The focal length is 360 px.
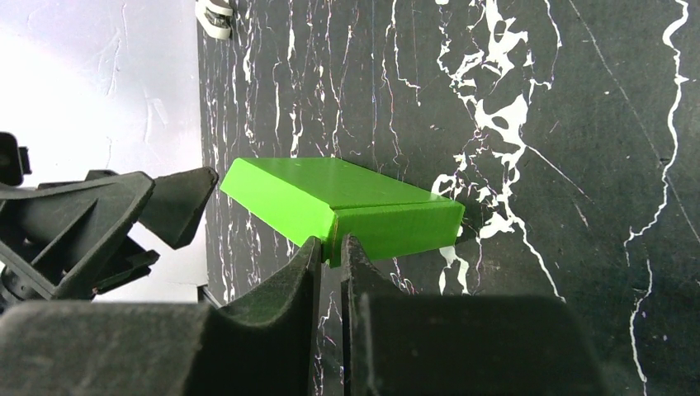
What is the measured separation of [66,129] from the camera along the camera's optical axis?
1.884 feet

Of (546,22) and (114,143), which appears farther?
(114,143)

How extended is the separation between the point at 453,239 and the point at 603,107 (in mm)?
90

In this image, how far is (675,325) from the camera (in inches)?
4.74

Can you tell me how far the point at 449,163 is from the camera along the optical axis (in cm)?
19.5

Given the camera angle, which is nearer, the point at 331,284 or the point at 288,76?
the point at 331,284

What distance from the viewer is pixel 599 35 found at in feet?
0.439

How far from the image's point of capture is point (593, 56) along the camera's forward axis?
136 millimetres

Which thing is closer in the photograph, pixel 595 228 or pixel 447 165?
pixel 595 228

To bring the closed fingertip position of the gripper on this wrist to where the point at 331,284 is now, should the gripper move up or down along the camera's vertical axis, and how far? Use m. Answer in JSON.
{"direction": "down", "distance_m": 0.053}

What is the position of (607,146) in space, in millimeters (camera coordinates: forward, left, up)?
(134, -97, 21)

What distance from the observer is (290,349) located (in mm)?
65

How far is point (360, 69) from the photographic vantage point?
256 millimetres

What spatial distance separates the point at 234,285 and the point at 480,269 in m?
0.435

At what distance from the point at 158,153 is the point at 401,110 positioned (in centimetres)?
57.2

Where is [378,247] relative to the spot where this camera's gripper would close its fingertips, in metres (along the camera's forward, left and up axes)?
(0.014, -0.020, -0.003)

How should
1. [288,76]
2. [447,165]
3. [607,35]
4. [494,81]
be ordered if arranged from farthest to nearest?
[288,76], [447,165], [494,81], [607,35]

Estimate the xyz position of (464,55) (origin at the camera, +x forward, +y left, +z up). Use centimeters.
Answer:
(18.4, -5.9, 7.5)

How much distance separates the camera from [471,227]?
0.610 ft

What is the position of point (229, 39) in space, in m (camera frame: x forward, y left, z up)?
(0.495, 0.169, 0.226)

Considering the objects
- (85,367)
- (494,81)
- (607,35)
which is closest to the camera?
(85,367)

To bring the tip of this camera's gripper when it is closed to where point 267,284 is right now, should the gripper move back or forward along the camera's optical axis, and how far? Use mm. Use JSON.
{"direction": "back", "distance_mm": 57}

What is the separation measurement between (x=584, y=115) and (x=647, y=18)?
0.036 m

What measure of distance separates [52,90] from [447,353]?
2.439ft

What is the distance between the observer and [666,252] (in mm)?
121

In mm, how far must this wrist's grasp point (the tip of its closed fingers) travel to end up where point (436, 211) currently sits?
59
